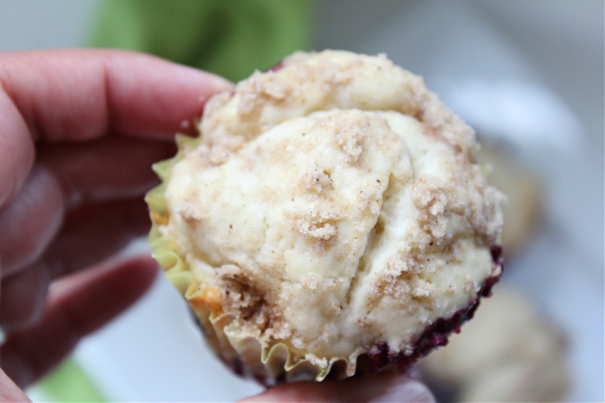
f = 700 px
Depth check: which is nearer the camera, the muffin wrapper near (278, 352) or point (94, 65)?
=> The muffin wrapper near (278, 352)
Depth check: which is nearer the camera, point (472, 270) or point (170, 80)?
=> Point (472, 270)
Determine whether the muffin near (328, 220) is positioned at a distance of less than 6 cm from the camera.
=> No
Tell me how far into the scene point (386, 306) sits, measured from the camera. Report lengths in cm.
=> Approx. 13.1 cm
